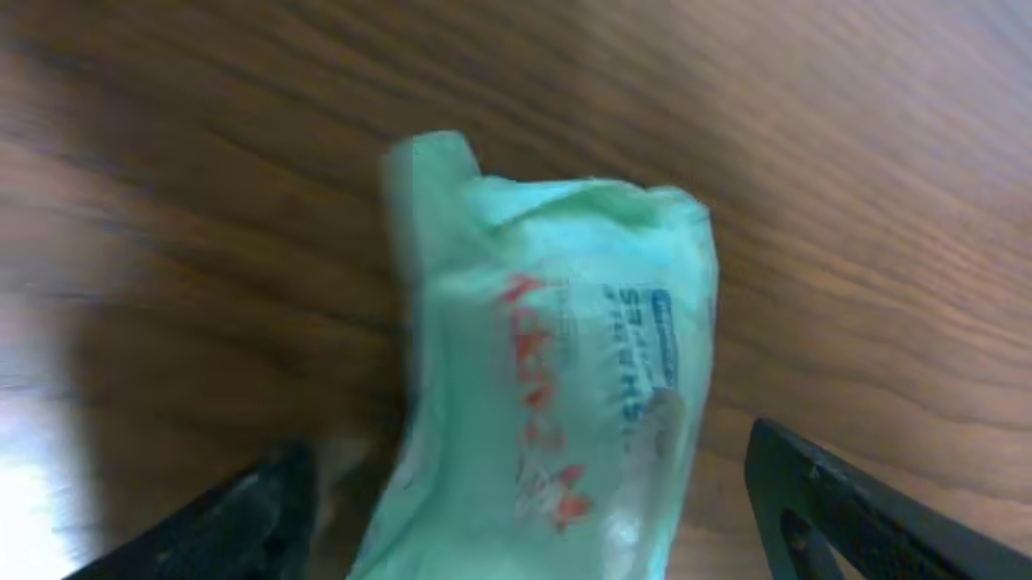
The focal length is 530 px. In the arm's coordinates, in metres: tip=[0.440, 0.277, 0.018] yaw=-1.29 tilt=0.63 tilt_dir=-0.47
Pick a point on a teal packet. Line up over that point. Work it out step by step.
Teal packet: at (560, 268)
Spot straight below the gripper: (510, 479)
Error right in the image: about 0.005 m
Error up in the image: about 0.038 m
Image right, in the arm's axes = (cos(yaw), sin(yaw)) = (cos(-1.29), sin(-1.29)) = (0.277, -0.961)
Image up, in the arm's axes = (-sin(yaw), cos(yaw)) = (0.961, 0.277)
Move = error right * image right + error up * image up = 0.005 * (0.277, -0.961) + 0.038 * (0.961, 0.277) = (0.038, 0.006) m
New position = tip + move = (0.440, 0.277) + (0.038, 0.006) = (0.478, 0.283) m
Distance to move = sqrt(0.038^2 + 0.006^2) = 0.038 m
Lined up already (within 0.02 m)? 0.038 >= 0.02, so no
